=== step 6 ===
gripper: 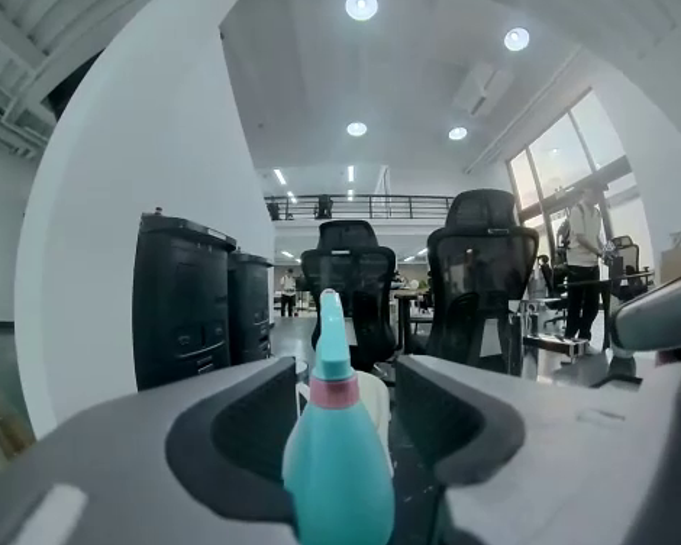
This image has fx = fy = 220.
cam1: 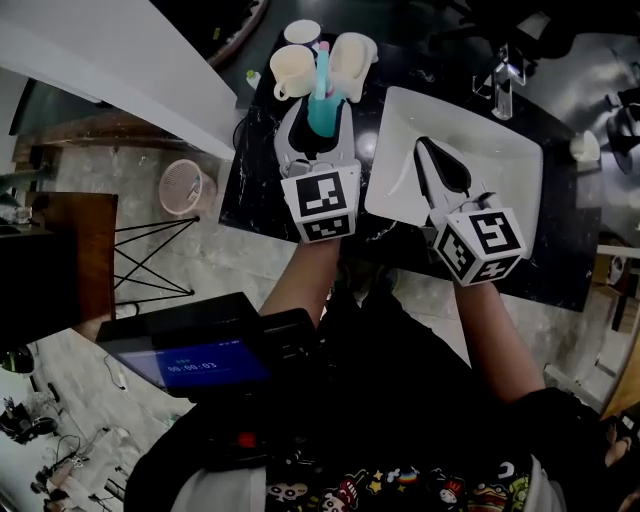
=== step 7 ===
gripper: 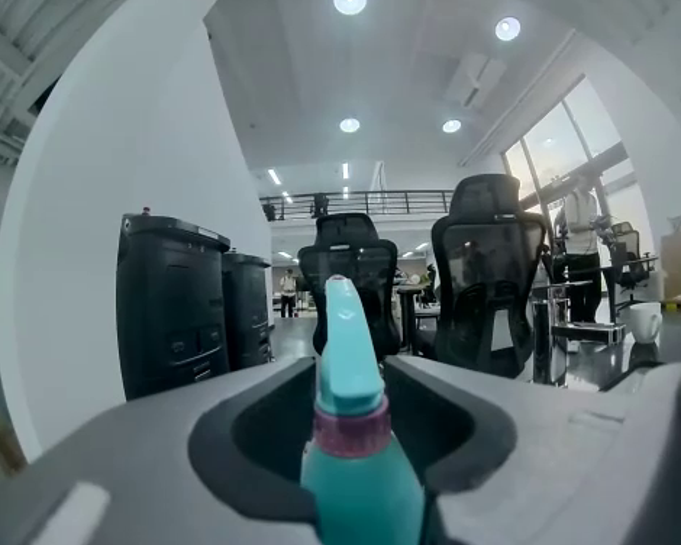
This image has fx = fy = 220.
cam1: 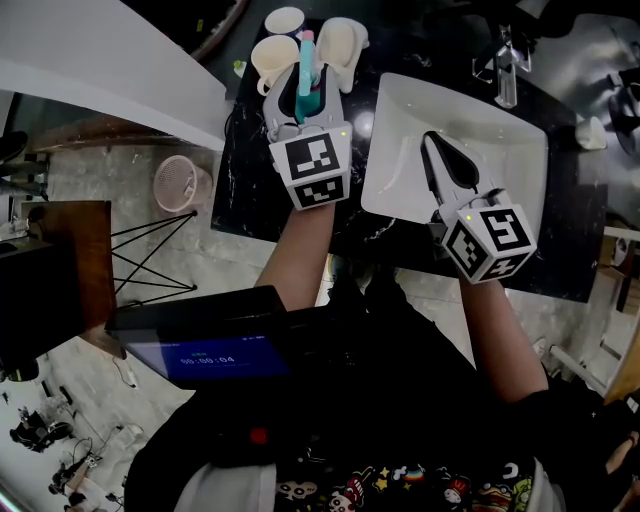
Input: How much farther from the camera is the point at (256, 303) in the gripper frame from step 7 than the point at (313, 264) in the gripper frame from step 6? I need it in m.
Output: 0.43
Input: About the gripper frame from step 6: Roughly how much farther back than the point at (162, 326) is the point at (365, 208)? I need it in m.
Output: 5.46
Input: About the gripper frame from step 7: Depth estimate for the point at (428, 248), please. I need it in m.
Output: 6.06
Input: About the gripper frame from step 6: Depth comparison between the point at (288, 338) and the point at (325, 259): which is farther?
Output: point at (288, 338)
